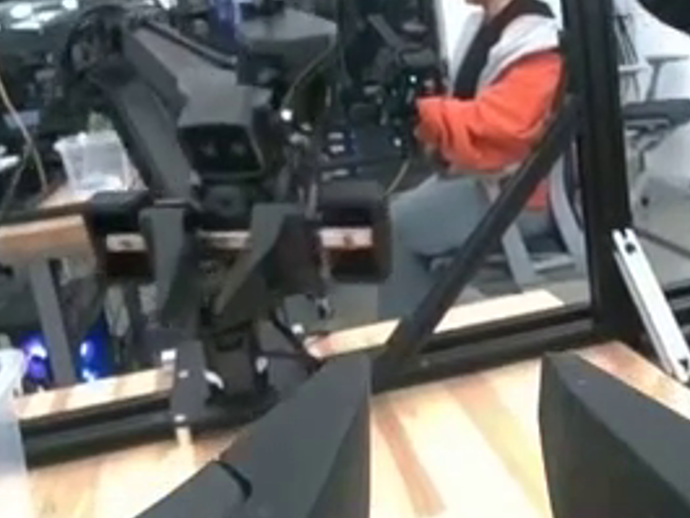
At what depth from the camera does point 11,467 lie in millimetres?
541

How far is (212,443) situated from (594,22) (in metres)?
0.486

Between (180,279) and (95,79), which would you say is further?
(95,79)

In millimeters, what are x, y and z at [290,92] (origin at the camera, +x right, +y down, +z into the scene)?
(-34, -107, 542)

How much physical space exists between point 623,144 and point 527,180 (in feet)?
0.310

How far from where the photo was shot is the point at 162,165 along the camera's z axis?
0.724 meters

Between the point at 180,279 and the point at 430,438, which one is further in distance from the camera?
the point at 430,438

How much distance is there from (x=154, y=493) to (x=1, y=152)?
369.2cm

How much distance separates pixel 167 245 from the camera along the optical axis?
52.4 cm

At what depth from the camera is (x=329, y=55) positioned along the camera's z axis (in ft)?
1.794

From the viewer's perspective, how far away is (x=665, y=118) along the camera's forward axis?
3582mm

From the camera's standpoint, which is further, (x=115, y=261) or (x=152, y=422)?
(x=152, y=422)

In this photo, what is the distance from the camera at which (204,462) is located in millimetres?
700

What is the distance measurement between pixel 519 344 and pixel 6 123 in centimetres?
379.3

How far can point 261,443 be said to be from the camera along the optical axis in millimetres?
79

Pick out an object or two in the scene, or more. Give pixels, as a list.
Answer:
- person (506,35)

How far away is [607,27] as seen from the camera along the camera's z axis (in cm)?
71.3

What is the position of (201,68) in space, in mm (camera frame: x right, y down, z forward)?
(-111, -148, 662)
